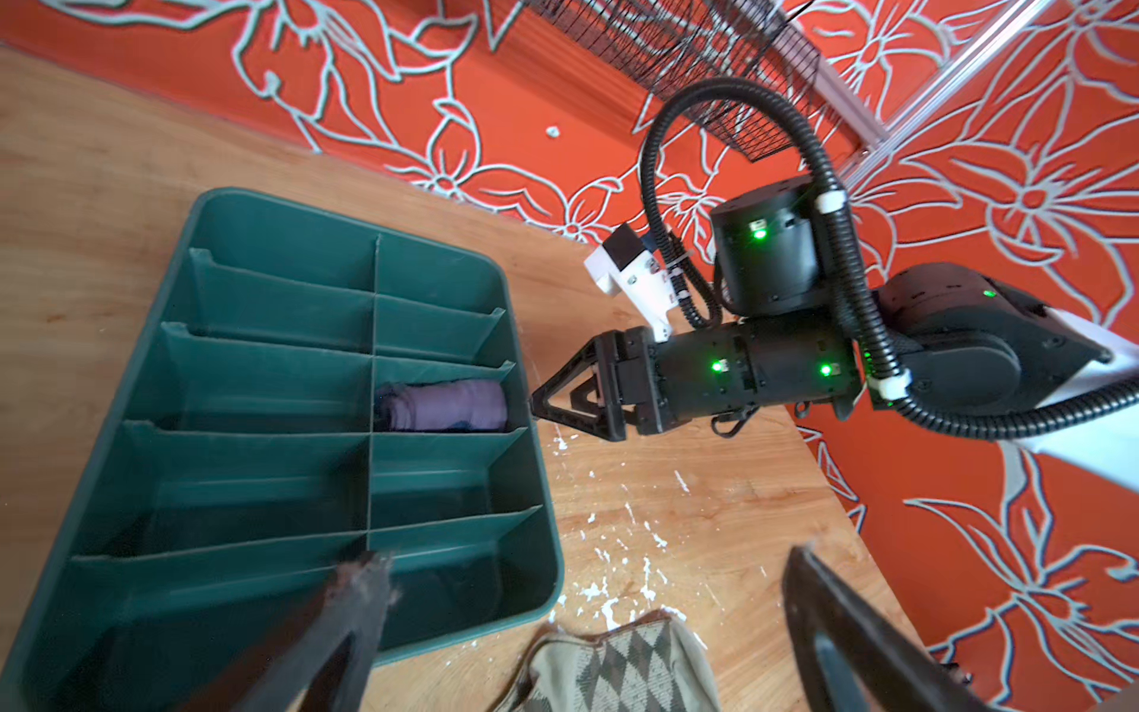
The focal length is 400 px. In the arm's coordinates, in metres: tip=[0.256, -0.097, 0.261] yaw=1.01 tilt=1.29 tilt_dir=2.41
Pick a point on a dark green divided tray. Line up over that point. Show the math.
Dark green divided tray: pixel (243, 483)
Where the gripper would land: (367, 693)
Offset right in the picture ≈ -0.113 m
Offset up in the picture ≈ 0.097 m
Picture right, in the arm's axes = (cos(yaw), sin(yaw)) = (cos(1.01), sin(1.01)) = (0.532, 0.847)
Picture up, in the arm's axes = (-sin(yaw), cos(yaw)) = (-0.847, 0.532)
Move = offset right × picture right + offset up × picture up = -0.113 × (0.532, 0.847) + 0.097 × (-0.847, 0.532) = (-0.142, -0.044) m
Target = tip + move = (0.256, -0.097) + (-0.142, -0.044) = (0.114, -0.141) m
Distance to move = √((-0.142)² + (-0.044)²) = 0.149 m
Lined up already (within 0.02 m)? 0.149 ≥ 0.02, so no
